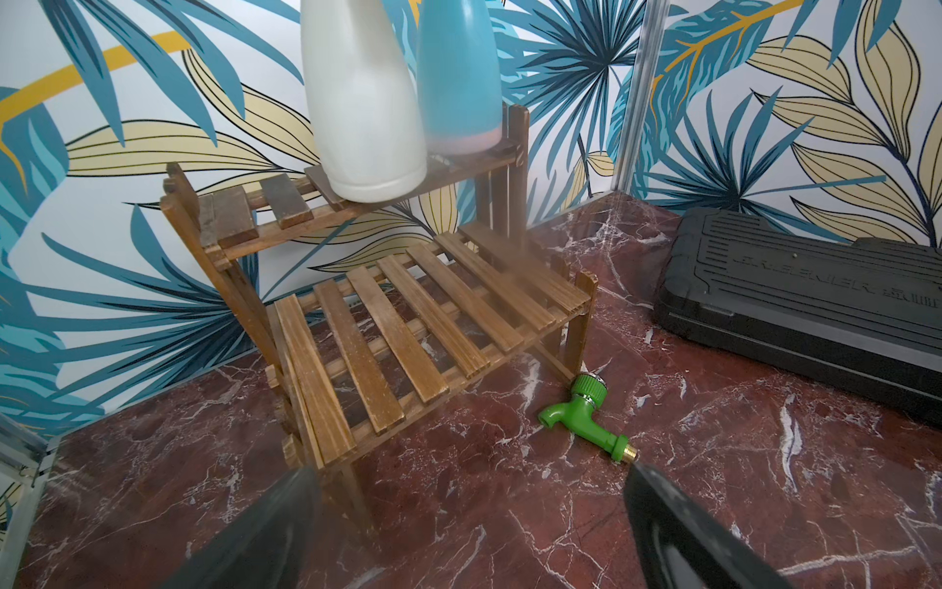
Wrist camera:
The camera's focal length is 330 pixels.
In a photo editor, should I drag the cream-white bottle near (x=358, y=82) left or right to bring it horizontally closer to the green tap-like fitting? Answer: right
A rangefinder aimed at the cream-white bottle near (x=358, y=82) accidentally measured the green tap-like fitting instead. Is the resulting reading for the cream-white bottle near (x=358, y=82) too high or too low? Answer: too high
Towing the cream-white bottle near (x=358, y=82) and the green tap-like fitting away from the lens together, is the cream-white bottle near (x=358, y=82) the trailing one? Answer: yes
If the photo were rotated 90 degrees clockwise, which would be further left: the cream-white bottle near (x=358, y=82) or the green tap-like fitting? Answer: the green tap-like fitting
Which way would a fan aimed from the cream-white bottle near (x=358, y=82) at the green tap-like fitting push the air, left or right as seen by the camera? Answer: right
